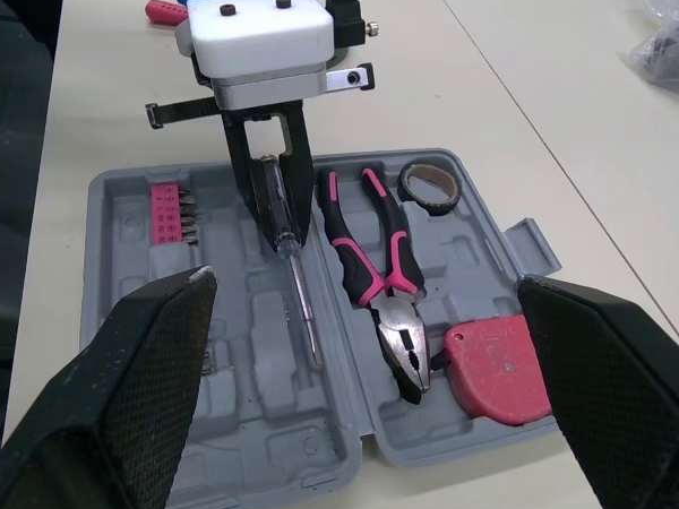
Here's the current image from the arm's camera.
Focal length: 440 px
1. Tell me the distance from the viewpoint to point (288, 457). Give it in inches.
8.0 inches.
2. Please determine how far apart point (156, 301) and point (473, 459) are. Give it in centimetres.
Around 20.8 centimetres, point to point.
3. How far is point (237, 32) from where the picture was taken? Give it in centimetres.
Point (237, 32) sits about 15.0 centimetres away.
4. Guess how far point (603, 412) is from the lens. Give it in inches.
Roughly 2.8 inches.
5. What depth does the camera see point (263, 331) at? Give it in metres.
That's 0.229 metres.
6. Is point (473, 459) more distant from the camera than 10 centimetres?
Yes.
